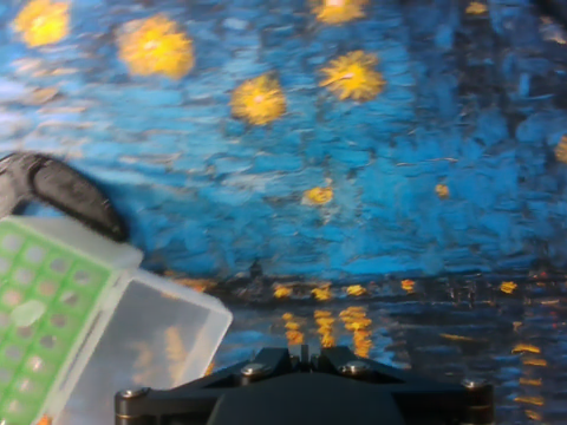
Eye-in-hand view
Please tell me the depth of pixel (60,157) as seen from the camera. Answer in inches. It's 20.1 inches away.
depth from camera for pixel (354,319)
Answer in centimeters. 52.9 centimeters.
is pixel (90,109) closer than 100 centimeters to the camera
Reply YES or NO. YES
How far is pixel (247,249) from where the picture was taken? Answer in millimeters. About 523 millimeters from the camera.
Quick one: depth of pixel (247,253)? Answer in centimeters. The camera is 52.3 centimeters from pixel (247,253).
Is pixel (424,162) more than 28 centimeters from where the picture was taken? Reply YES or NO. YES
